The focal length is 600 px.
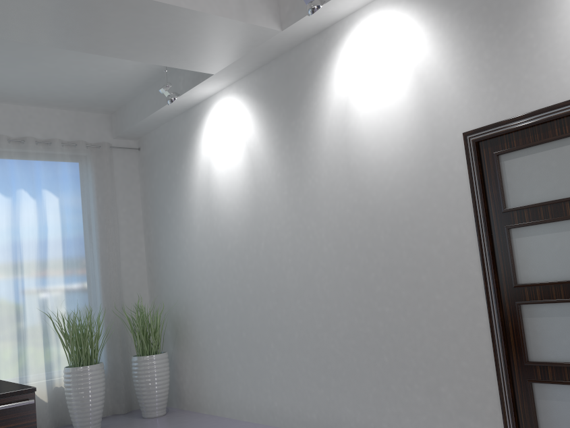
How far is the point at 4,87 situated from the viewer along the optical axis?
6.05 m

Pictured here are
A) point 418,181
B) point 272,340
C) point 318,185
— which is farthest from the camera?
point 272,340

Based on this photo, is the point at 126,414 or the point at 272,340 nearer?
the point at 272,340

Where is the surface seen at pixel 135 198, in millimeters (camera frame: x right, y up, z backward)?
(-1817, 193, -7298)

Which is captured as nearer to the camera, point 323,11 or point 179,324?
point 323,11

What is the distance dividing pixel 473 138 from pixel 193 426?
3748 mm

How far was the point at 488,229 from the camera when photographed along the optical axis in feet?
12.0

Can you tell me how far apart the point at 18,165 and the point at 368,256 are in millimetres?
4131

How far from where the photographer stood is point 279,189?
17.1 ft

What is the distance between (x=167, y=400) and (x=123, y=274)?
1.57 m

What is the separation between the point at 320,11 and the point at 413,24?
0.73m

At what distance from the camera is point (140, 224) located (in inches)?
287

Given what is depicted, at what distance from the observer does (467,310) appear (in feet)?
12.3

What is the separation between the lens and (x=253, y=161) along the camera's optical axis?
5.51 meters

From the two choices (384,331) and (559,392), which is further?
(384,331)

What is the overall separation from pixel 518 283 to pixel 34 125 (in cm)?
540

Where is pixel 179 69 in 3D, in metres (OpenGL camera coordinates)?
(-1.05, 1.43, -5.97)

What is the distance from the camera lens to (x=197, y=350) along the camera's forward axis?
632 centimetres

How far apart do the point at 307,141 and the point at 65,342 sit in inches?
140

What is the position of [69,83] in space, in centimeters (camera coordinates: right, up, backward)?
(-220, 133, -613)

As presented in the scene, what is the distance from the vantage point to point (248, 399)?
5605mm

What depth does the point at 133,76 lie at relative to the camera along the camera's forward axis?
613cm

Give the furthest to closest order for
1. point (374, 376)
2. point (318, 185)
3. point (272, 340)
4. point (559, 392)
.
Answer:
point (272, 340) → point (318, 185) → point (374, 376) → point (559, 392)
